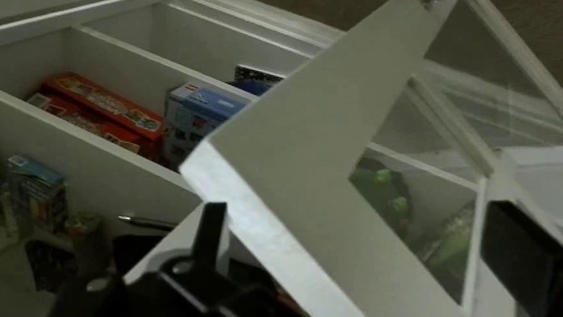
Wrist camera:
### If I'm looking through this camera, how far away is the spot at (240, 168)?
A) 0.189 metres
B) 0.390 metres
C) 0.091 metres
A)

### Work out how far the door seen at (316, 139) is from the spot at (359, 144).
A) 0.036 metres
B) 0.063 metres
A)

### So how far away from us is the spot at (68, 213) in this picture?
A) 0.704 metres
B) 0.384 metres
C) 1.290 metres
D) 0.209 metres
A)

